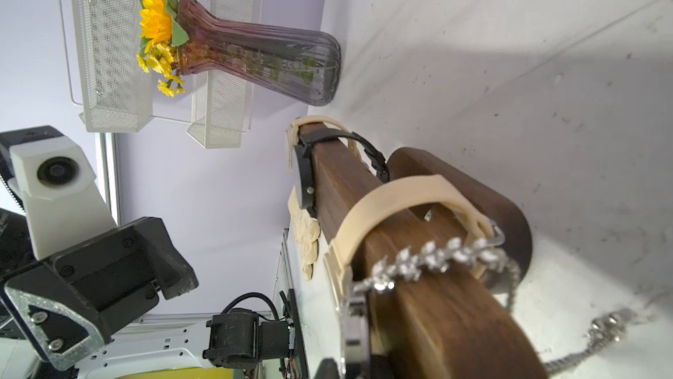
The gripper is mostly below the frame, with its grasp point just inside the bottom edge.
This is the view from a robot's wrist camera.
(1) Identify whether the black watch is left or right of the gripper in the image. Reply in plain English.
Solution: For the black watch, it's left.
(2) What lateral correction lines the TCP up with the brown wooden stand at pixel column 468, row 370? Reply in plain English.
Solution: 2.4cm to the right, approximately.
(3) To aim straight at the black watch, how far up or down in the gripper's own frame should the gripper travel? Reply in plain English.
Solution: Should be 3.5cm up.
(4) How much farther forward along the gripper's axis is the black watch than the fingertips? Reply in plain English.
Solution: Looks like 11.1cm.
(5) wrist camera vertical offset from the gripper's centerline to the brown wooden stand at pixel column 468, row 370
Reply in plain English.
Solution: Estimate: 3.2cm up.
